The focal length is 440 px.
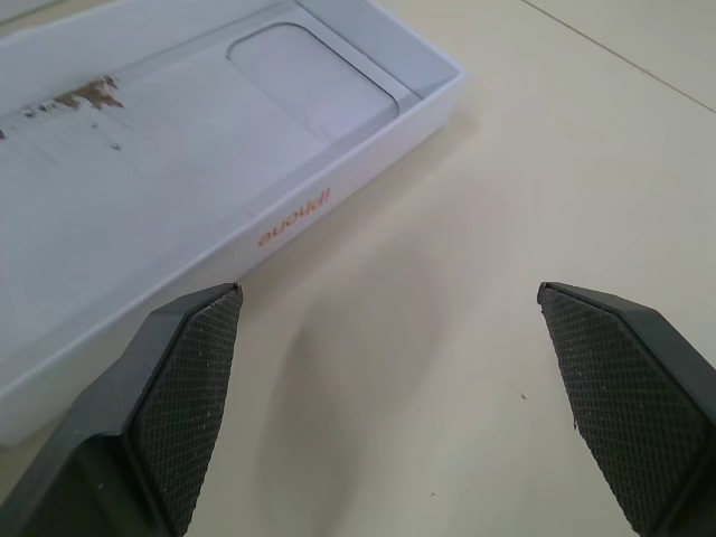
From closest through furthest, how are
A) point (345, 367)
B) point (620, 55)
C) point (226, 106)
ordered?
point (345, 367)
point (226, 106)
point (620, 55)

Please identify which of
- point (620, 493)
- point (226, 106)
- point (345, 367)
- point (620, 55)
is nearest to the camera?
point (620, 493)

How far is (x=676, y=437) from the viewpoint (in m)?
0.060

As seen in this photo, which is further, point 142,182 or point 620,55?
point 620,55

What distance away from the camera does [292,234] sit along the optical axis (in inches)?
5.62

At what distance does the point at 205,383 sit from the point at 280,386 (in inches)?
1.80

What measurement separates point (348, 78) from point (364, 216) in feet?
0.239

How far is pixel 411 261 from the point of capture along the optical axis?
0.150 m

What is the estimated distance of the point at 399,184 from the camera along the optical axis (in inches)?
6.57

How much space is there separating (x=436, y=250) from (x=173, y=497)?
11.3cm

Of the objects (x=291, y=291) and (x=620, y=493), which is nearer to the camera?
(x=620, y=493)

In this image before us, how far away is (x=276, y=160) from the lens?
0.161 meters

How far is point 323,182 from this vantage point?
0.133 metres

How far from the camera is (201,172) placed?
0.500 ft

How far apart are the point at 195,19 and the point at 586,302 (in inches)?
7.20

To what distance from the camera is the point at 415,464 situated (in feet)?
0.381

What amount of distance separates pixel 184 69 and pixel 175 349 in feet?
0.486

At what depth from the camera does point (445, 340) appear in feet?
0.446

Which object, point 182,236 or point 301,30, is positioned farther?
point 301,30

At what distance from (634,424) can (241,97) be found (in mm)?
165

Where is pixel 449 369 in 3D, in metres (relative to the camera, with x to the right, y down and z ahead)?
(0.029, 0.030, 0.131)

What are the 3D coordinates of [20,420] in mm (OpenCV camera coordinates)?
(-73, 34, 96)

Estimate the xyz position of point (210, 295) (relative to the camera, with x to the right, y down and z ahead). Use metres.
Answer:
(-0.027, 0.005, 0.085)
